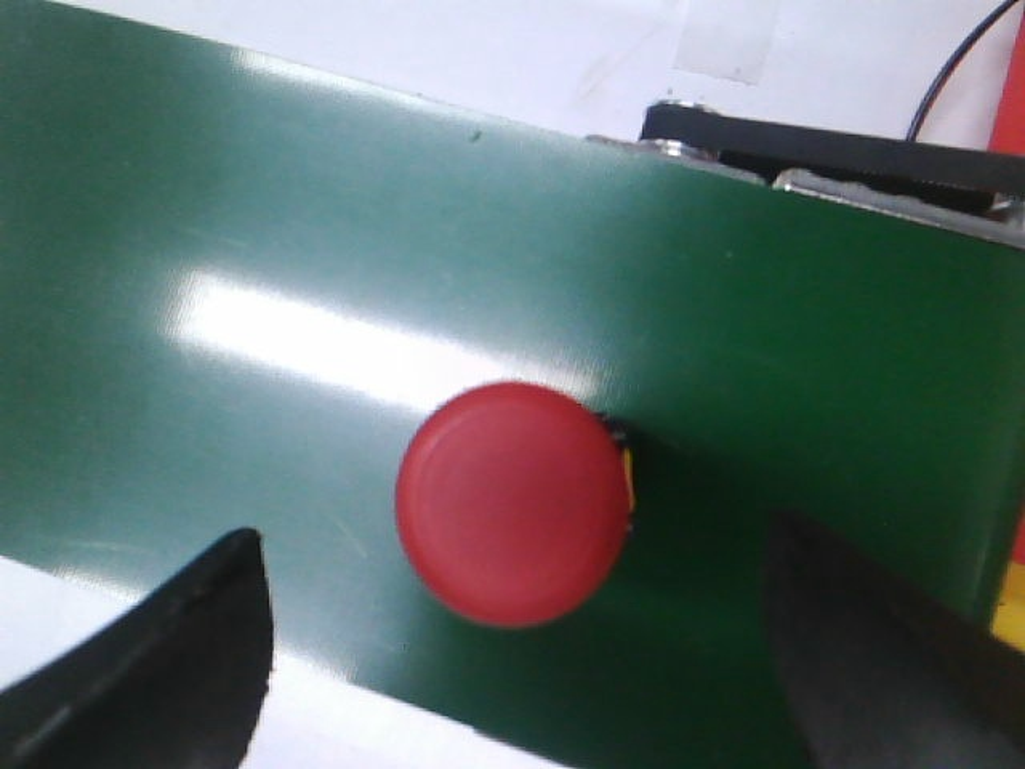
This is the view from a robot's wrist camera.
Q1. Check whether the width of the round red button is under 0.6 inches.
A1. no

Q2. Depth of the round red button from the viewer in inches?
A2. around 4.6 inches

